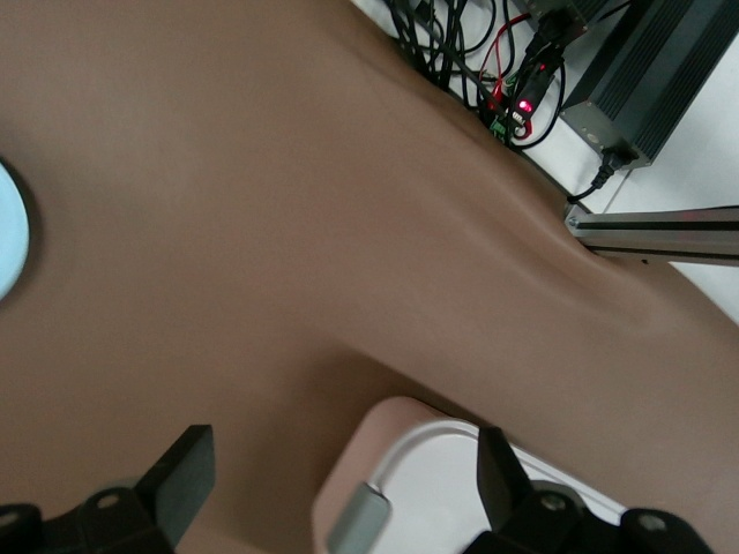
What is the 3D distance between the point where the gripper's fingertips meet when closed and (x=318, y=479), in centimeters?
39.7

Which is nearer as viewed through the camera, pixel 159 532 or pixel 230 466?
pixel 159 532

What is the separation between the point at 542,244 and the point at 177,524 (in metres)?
0.516

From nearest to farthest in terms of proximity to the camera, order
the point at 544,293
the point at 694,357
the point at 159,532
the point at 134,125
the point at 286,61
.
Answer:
1. the point at 159,532
2. the point at 134,125
3. the point at 286,61
4. the point at 544,293
5. the point at 694,357

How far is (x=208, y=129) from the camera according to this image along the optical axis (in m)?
0.451

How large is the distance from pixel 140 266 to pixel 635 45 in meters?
0.590

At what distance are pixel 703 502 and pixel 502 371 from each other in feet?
1.373

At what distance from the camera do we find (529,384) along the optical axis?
57.7cm

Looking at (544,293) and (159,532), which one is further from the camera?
(544,293)

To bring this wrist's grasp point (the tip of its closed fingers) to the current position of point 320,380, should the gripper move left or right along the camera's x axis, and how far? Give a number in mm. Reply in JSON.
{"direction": "left", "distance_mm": 50}

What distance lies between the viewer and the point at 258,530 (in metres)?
0.509

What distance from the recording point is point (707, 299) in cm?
63.3

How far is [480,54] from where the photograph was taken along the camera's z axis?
516 mm

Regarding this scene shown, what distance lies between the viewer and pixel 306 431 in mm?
510

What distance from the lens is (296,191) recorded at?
18.85 inches

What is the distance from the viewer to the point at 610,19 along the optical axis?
21.57 inches

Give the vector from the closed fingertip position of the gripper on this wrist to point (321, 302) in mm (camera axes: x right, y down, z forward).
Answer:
(-47, -39, 334)

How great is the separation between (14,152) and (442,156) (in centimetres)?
42.6

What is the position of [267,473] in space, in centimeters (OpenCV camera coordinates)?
(-12.0, 21.7, 50.4)

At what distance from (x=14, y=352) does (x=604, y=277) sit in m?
0.666

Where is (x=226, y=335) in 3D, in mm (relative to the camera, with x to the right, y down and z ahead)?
(-156, 57, 477)

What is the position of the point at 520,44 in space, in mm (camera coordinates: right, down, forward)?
(174, -281, 525)

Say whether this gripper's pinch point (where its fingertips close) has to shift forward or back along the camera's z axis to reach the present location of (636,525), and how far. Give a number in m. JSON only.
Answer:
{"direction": "back", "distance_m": 0.070}

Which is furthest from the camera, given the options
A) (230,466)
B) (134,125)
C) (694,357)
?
(694,357)

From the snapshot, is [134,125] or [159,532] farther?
[134,125]

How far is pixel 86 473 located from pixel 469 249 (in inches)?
18.90

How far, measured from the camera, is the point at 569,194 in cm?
56.8
